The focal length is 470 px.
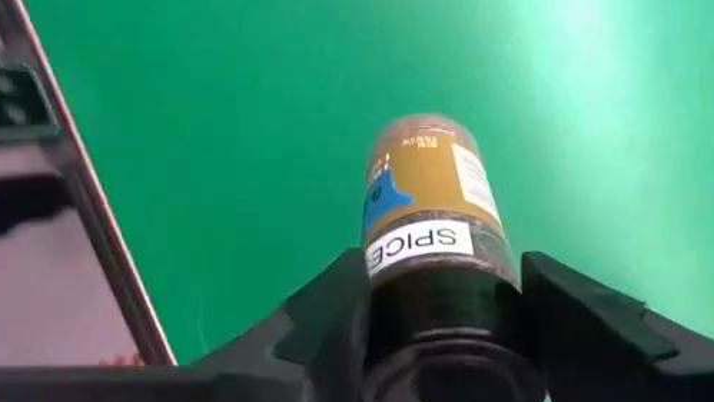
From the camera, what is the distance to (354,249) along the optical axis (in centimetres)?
10.8

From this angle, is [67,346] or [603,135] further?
[67,346]

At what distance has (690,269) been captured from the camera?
0.821 feet

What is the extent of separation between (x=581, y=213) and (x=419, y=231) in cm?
19.6

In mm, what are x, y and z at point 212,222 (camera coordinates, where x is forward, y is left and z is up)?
(313, 93, -14)

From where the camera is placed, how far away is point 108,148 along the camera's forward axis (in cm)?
31.8

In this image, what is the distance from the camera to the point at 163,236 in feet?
1.06

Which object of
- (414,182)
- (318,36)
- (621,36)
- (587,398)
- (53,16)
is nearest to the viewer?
(587,398)

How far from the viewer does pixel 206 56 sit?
0.29 metres

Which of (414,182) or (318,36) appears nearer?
(414,182)

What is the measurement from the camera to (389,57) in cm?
26.3

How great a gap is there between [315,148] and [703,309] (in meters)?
0.25

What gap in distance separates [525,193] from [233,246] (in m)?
0.19

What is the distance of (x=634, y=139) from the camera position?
242 millimetres

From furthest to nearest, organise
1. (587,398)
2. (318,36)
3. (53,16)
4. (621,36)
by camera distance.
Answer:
(53,16), (318,36), (621,36), (587,398)

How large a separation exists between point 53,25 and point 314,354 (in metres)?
0.33

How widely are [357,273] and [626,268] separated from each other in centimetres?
23.0

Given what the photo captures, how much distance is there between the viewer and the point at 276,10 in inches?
10.69

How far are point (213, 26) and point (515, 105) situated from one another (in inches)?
7.21

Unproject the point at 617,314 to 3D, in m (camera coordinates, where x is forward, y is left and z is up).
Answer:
(0.070, -0.041, -0.018)

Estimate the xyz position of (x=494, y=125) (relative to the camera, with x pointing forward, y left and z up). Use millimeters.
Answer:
(258, -78, 43)

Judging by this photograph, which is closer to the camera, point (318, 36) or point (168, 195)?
point (318, 36)

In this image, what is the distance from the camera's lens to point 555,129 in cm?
25.0
